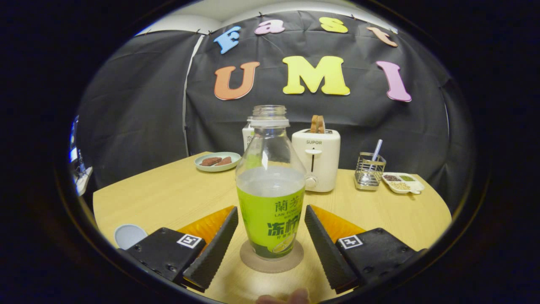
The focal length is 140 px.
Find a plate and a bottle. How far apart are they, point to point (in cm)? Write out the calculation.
Plate: pixel (214, 168), depth: about 45.7 cm
Bottle: pixel (271, 171), depth: about 10.4 cm
Difference in the image plane: about 21.5 cm
Depth difference = 45.7 - 10.4 = 35.3 cm
Distance = sqrt(difference in the image plane^2 + depth difference^2) = sqrt(21.5^2 + 35.3^2) = 41.3 cm
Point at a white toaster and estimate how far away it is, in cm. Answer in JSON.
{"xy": [315, 146], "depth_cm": 30.6}
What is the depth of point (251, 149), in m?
0.113
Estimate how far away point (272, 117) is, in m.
0.108
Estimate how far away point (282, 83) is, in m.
0.587
